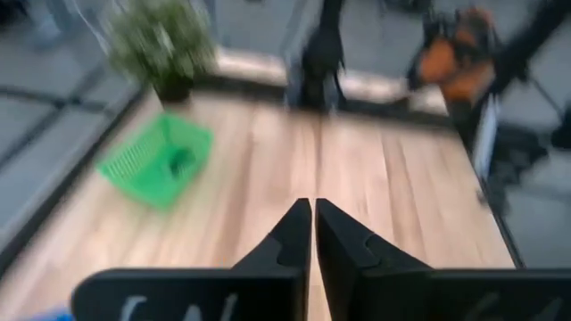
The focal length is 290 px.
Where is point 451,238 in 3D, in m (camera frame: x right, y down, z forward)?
(0.280, 0.129, 0.489)

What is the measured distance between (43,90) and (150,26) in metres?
1.96

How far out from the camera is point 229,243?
0.43m

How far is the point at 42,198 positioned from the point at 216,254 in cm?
27.8

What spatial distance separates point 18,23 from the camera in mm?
2312

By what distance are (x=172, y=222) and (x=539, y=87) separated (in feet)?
11.80

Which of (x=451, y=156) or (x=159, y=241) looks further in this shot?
(x=451, y=156)

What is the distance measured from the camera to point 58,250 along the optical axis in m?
0.39

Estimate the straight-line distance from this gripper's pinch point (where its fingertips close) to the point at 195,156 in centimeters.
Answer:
40.3

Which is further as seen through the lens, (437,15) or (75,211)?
(437,15)

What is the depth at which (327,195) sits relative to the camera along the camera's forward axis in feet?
1.69

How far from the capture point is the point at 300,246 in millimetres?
69

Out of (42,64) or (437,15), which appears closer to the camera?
(42,64)

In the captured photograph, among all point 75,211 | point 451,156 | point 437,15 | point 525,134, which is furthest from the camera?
point 437,15

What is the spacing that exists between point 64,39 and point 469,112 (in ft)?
9.37

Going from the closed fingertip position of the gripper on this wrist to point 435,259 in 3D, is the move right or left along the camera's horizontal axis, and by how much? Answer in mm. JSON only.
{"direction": "right", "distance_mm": 227}

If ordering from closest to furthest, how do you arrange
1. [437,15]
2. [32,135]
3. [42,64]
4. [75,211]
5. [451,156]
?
[75,211] → [451,156] → [32,135] → [42,64] → [437,15]

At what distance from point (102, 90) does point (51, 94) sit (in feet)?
0.95

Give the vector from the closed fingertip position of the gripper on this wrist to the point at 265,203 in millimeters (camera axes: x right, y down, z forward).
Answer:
(-48, 49, 377)

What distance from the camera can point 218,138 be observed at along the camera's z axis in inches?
22.57

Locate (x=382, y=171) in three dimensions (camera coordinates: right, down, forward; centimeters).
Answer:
(18.7, 1.7, 57.2)

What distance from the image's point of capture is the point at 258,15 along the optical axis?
3.00 meters

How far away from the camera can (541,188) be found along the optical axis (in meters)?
1.77

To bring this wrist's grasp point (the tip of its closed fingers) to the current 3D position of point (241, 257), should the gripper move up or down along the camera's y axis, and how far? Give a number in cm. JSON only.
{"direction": "down", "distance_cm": 11.8}

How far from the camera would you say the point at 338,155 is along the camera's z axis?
58.7 centimetres

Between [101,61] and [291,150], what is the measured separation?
7.269 ft

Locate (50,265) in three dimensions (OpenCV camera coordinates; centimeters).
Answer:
(-31.5, 13.6, 37.9)
